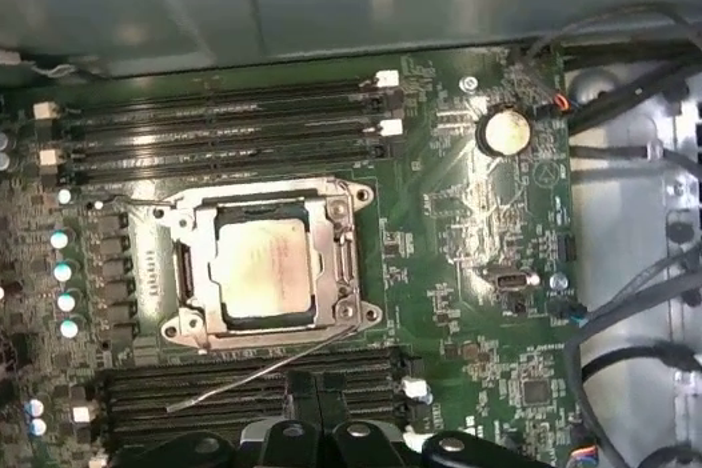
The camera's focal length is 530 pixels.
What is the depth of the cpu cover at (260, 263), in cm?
24.0
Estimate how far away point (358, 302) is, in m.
0.241
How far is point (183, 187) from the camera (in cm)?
24.3
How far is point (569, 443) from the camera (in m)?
0.249
